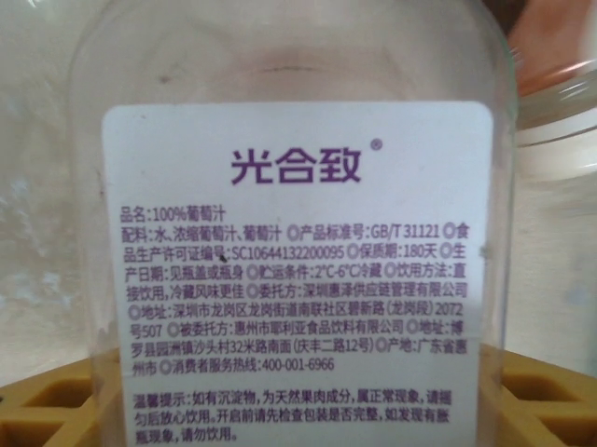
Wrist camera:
[request] Can you tell me which is farther away, the surface at (558, 90) or the surface at (342, 84)? Return JSON.
[reply] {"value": "surface at (558, 90)"}
[request] How far from the camera would you say the surface at (37, 296) is? Give it in centimeters. Return JSON.
[reply] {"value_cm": 12.3}
[request] The surface at (275, 36) — depth? Give it in centimeters. Return JSON.
[reply] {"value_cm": 5.6}
[request] Which is closer to the camera if you compare the surface at (46, 176) and the surface at (237, 47)? Return JSON.
[reply] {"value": "surface at (237, 47)"}
[request] Please tell me the depth of the surface at (277, 319) as seen from the camera. Give it in centimeters. Return JSON.
[reply] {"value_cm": 5.4}
[request] distance the surface at (275, 36) and the surface at (237, 47)
Give it in centimeters. Return JSON.
[reply] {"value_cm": 0.6}
[request] Find the real distance, not the image one, between the surface at (277, 319) and the surface at (558, 90). Give it in centimeters. Return JSON.
[reply] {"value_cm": 9.9}
